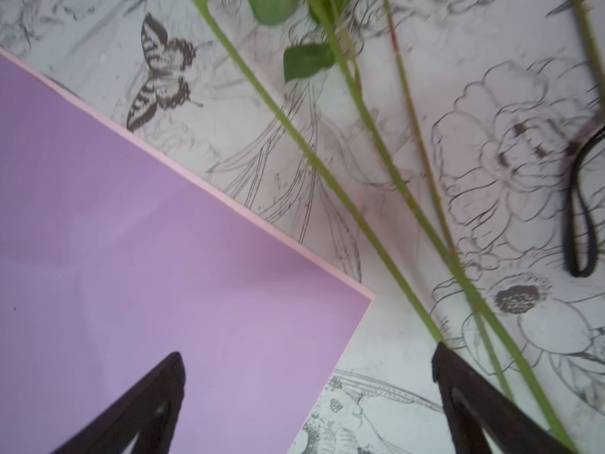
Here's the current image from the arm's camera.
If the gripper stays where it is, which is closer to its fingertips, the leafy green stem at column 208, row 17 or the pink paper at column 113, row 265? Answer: the pink paper
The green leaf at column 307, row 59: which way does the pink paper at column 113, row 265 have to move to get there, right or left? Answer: right
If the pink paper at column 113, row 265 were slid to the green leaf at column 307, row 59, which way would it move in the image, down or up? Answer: up
